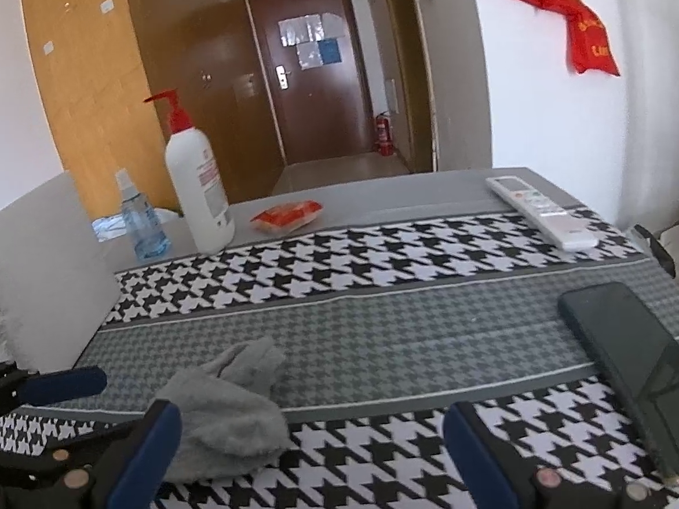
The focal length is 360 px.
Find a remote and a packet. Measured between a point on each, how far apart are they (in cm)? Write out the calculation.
Remote: at (542, 210), depth ≈ 30.1 cm
Packet: at (287, 216), depth ≈ 38.8 cm
Offset in the image plane ≈ 26.6 cm
Depth offset = 38.8 - 30.1 = 8.7 cm
Distance = √(offset in the image plane² + depth offset²) = √(26.6² + 8.7²) = 28.0 cm
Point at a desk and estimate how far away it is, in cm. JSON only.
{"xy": [368, 190], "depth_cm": 47.3}
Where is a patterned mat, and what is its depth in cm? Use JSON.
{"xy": [376, 330], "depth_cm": 24.5}
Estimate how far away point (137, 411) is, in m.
0.22
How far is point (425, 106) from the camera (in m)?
2.27
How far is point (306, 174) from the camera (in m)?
3.30
